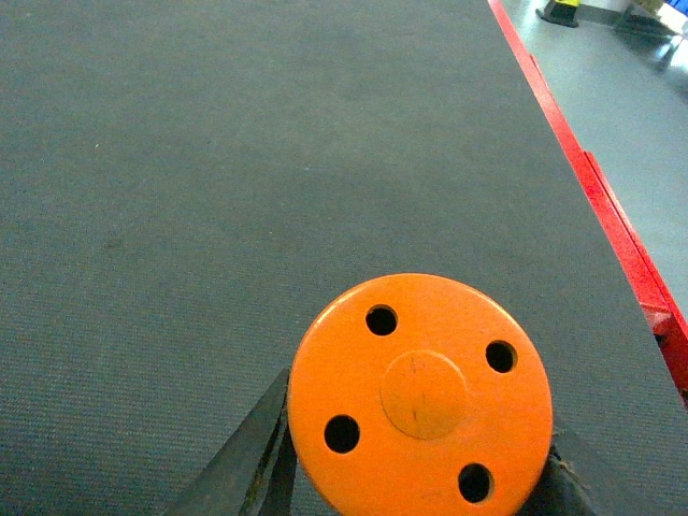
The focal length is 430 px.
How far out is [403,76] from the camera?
1.744 ft

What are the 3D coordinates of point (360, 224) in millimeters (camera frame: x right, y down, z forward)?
(9, -35, 333)

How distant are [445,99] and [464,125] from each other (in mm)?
56

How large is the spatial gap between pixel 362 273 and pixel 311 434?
232mm

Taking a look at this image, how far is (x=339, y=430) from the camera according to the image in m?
0.07

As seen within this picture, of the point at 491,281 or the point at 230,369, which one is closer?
the point at 230,369

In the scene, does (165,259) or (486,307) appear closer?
(486,307)

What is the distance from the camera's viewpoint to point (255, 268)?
0.945 feet

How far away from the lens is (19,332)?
0.24 m

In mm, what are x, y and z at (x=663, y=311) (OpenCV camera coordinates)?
(249, 33, 338)

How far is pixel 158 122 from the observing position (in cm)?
38.3

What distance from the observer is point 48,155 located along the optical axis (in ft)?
1.09

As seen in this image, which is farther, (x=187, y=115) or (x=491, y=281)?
(x=187, y=115)

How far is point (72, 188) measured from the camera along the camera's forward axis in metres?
0.31

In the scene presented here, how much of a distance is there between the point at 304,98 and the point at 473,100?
20.9 cm

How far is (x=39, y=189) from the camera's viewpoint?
30.7cm

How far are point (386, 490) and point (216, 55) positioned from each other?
529mm

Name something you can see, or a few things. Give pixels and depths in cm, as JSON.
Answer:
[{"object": "orange cap", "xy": [419, 395], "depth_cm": 7.0}, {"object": "red strip", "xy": [602, 205], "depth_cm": 42.0}]
